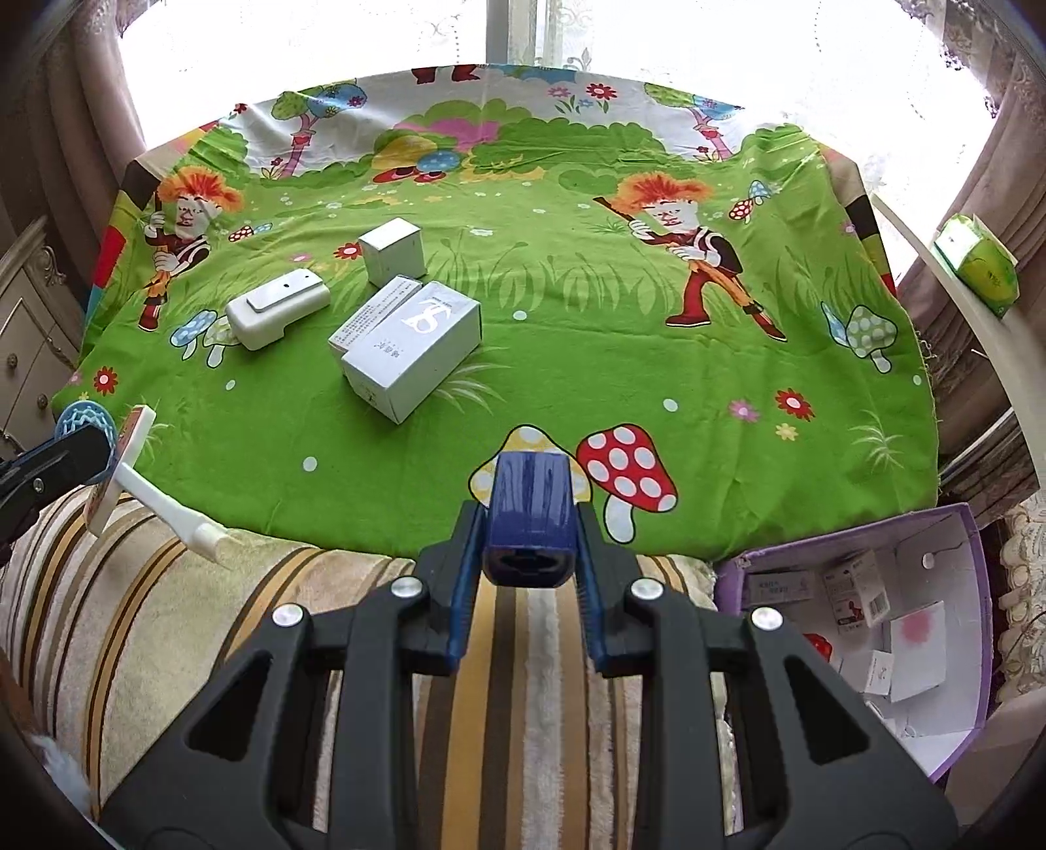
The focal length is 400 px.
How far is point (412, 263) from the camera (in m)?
0.295
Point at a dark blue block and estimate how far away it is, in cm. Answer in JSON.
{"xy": [531, 518], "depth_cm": 9.6}
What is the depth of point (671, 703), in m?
0.047
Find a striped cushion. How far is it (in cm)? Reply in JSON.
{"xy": [542, 718], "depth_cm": 9.8}
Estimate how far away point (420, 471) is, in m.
0.217
